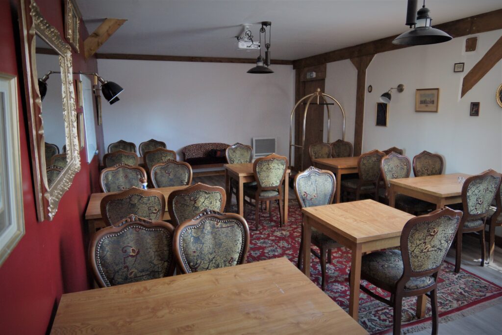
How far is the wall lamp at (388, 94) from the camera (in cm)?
497.8
